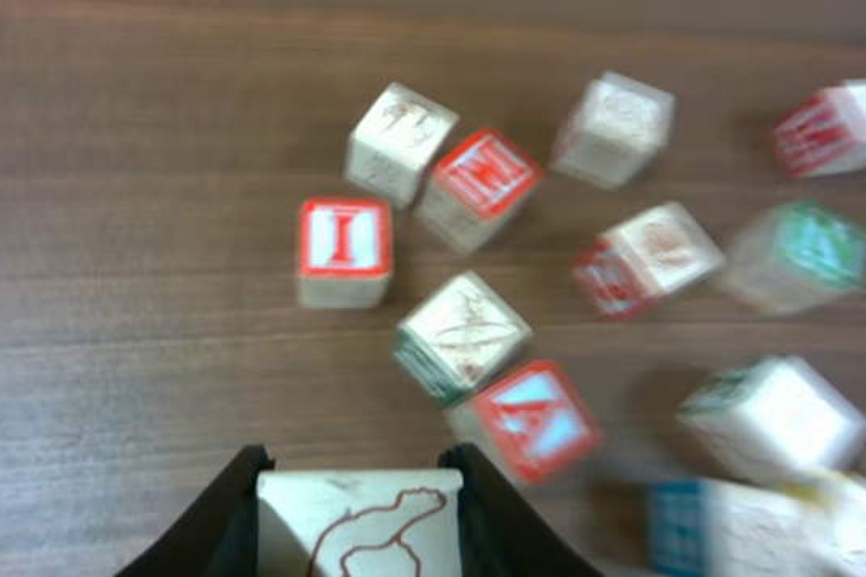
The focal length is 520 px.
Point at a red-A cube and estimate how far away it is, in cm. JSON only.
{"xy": [536, 420], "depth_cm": 16.6}
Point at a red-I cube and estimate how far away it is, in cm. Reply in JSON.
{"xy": [342, 254], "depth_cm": 18.2}
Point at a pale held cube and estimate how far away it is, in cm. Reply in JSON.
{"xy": [363, 529], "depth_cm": 7.8}
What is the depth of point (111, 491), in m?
0.17
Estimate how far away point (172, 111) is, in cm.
23.6
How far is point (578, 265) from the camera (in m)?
0.22
